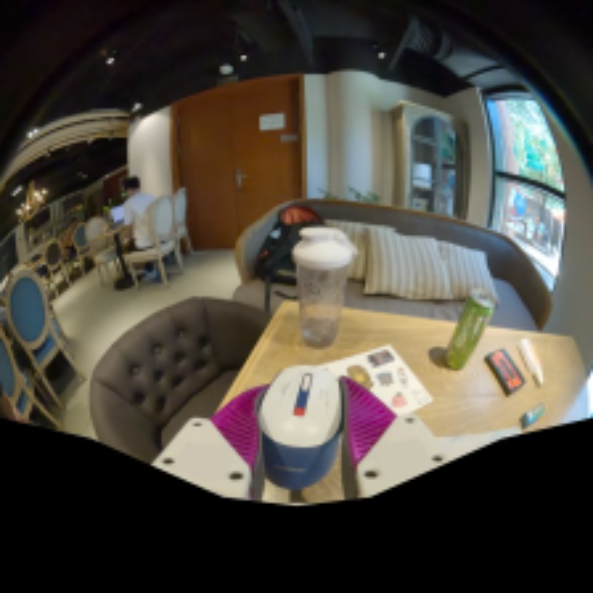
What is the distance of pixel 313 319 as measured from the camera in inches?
16.07

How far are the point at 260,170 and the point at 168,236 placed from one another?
4.750ft

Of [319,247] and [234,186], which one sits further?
[234,186]

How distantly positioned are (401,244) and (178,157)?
3.292 m

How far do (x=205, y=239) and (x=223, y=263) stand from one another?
756mm

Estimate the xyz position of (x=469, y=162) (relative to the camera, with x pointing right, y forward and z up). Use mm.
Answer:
(1915, 1646, 1474)

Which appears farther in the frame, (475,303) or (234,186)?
(234,186)

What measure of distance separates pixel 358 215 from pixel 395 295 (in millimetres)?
624

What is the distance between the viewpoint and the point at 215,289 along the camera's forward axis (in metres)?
2.288

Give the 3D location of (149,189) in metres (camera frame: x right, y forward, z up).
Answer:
(-2.365, 2.850, 1.712)

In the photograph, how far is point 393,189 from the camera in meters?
2.404

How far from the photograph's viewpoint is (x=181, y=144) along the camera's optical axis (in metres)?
2.541

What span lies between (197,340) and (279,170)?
2666 millimetres

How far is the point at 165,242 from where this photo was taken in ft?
7.574

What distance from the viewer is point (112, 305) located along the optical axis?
206.2 cm

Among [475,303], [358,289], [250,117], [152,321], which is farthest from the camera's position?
[250,117]

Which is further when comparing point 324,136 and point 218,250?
point 218,250

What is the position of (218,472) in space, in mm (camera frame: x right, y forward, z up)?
(-28, 61, -63)

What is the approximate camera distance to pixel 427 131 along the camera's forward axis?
1.659 m

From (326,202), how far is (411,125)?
5.060ft

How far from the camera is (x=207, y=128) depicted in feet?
7.902

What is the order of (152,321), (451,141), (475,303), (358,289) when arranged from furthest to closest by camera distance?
1. (451,141)
2. (358,289)
3. (152,321)
4. (475,303)

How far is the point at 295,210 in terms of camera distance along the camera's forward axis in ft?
4.730
